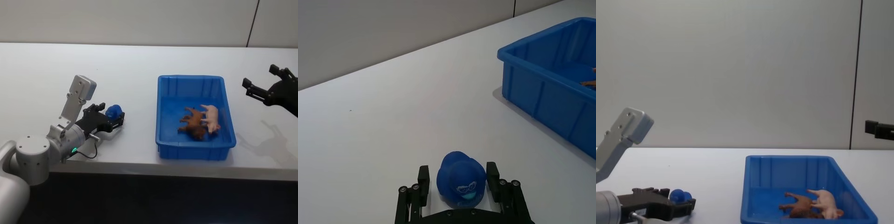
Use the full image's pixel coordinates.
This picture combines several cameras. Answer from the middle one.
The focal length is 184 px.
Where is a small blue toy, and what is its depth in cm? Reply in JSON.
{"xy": [461, 179], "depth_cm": 14.4}
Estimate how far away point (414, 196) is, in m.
0.15
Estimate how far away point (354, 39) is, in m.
0.37
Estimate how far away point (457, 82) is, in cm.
31.7
